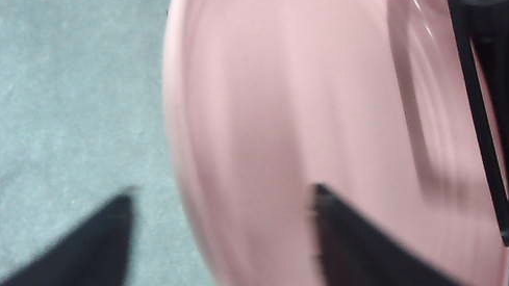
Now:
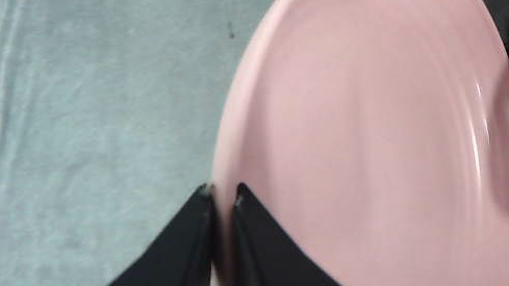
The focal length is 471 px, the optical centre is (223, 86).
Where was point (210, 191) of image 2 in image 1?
on the gripper
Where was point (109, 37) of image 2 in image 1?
[42, 34]
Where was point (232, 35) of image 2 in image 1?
hidden
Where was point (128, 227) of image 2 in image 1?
hidden
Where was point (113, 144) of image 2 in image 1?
[48, 150]
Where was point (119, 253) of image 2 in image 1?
hidden
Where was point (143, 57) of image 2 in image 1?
[77, 54]
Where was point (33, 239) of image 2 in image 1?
out of view
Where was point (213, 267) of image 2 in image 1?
on the gripper
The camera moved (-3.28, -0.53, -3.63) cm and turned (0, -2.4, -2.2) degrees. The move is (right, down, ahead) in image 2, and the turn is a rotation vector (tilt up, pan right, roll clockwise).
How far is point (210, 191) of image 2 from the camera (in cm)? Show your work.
In image 1: it moves with the camera, so can't triangulate
Estimated depth ≈ 11.6 cm
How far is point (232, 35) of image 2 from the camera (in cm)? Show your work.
In image 1: hidden, so can't triangulate
Estimated depth ≈ 41.6 cm
